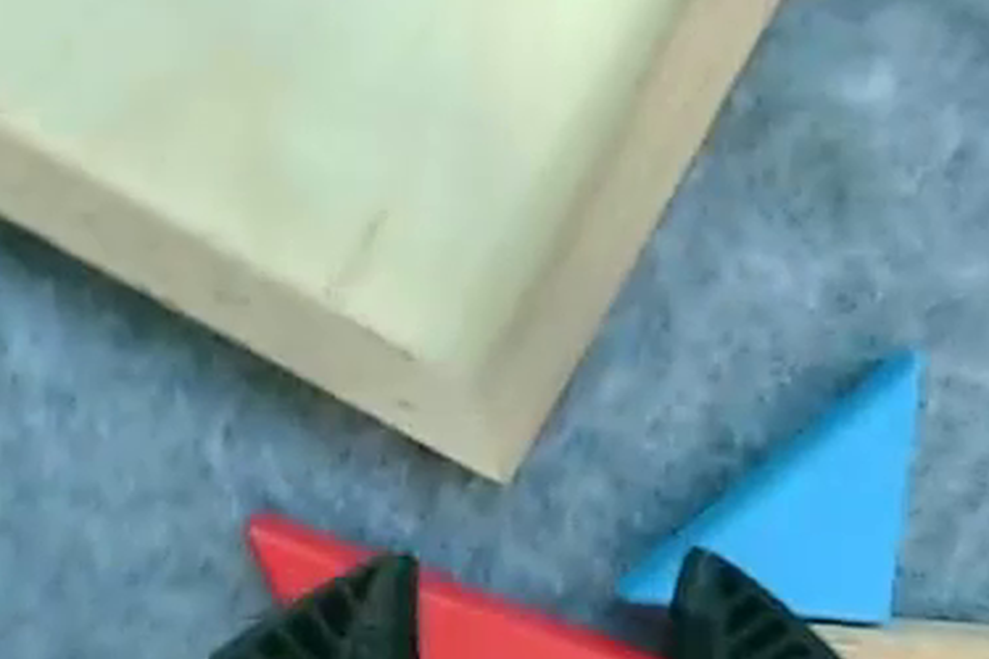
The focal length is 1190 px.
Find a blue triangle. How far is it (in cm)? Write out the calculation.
Location: (816, 523)
Endpoints: (761, 466), (887, 618)
Span in the image = √((887 - 761)² + (618 - 466)²) = 197 px
Actual span ≈ 2.4 cm
Depth = focal length × actual span / span in the image = 1190 × 2.4 / 197 = 14.5 cm
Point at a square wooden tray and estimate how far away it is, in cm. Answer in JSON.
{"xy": [365, 83], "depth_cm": 14.6}
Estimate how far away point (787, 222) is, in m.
0.150
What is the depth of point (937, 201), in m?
0.150
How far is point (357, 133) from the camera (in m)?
0.146
